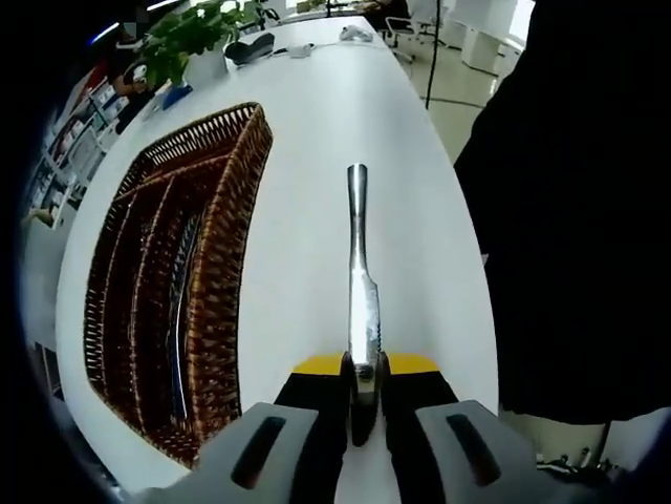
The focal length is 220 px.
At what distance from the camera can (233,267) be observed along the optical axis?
155 mm

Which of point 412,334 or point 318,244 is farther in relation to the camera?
point 318,244

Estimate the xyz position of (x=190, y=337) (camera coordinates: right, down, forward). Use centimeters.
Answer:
(-10.0, 4.7, 9.9)

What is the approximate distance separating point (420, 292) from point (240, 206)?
0.532 ft

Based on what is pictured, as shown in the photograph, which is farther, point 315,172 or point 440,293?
point 315,172

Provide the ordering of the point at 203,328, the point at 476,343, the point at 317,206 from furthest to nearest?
the point at 317,206, the point at 476,343, the point at 203,328

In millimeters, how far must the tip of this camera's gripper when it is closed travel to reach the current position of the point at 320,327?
34

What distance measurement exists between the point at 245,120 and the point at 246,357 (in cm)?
25.5

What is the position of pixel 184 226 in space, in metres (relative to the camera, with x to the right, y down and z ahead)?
(-0.181, -0.034, 0.179)

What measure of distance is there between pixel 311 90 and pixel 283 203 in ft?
0.770

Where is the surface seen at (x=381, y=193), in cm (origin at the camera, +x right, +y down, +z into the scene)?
(2.2, -5.7, 19.0)

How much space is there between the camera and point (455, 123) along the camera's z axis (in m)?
1.329

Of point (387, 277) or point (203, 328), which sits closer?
point (203, 328)

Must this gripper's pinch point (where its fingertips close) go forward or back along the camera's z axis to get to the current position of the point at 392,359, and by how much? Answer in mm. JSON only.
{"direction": "back", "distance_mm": 27}

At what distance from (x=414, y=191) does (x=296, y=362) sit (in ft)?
0.564

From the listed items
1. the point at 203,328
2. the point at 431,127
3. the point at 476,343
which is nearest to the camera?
the point at 203,328

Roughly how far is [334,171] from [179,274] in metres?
0.181

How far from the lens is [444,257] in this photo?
16.6cm

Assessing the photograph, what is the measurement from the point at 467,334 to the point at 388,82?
0.378 meters

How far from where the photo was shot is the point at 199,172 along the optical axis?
0.544ft

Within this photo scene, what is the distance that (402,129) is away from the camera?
0.741 ft

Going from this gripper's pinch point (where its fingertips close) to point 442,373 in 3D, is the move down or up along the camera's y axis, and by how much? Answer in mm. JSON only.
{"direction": "down", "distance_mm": 31}

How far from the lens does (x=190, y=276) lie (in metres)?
0.162

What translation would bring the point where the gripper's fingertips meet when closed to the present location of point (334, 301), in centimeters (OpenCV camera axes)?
(-1.2, -2.0, 3.1)

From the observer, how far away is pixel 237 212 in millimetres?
163

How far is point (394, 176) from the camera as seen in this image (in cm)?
19.7

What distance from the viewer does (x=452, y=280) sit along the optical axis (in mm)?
159
